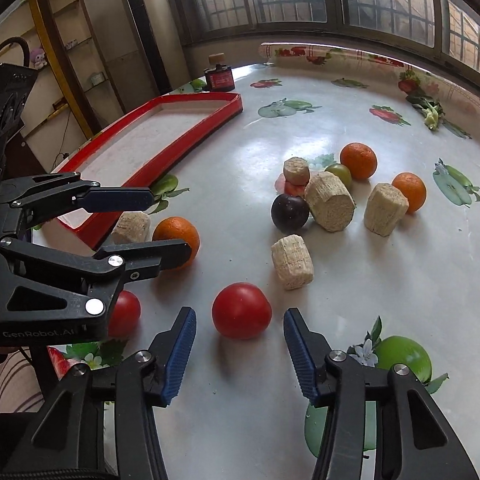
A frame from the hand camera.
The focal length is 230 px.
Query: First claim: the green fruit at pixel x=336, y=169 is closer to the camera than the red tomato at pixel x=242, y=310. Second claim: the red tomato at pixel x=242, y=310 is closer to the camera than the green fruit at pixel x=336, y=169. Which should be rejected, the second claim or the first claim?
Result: The first claim
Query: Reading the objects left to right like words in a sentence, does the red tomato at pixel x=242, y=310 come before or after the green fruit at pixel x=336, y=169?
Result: Before
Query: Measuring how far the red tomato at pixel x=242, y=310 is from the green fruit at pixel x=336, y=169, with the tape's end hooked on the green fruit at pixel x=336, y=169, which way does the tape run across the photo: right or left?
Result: Left
